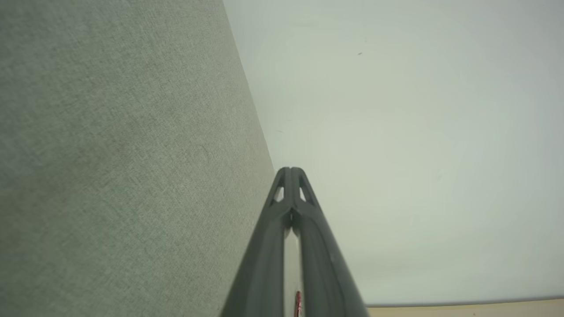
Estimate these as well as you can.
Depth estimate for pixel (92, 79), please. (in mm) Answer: 124 millimeters.
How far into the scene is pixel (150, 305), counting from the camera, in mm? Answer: 152 millimeters.
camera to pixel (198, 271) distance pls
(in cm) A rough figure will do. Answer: 20 centimeters.
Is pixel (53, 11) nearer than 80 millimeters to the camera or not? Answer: No.
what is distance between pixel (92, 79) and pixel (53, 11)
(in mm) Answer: 38 millimeters.
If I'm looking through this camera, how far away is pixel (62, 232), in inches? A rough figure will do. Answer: 4 inches.
